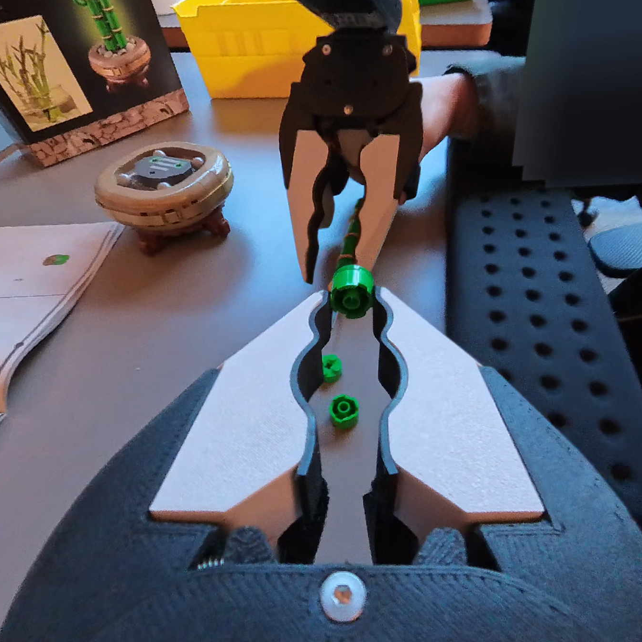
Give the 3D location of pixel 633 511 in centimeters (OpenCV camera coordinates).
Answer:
(13.0, 7.9, 14.7)

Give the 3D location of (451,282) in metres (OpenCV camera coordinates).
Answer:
(0.090, -0.026, 0.253)

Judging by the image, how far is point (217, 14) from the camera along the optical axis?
47.1 centimetres

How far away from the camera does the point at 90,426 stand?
23.1cm

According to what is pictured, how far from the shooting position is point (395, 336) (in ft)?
0.342

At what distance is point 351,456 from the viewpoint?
7.84 inches

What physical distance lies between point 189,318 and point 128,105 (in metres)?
0.348

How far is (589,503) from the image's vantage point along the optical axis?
6.0 centimetres

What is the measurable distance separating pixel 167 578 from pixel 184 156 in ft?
1.136

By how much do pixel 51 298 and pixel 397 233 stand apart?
0.267m

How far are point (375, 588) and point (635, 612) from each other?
3.5 centimetres

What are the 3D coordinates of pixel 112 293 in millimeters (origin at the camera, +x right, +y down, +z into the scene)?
(-154, -21, 307)

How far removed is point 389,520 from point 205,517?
13.6cm

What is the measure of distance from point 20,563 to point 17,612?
177mm

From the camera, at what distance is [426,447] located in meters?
0.073

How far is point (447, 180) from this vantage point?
35.2 centimetres

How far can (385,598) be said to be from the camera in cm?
4.9

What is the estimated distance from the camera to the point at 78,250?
0.347 meters
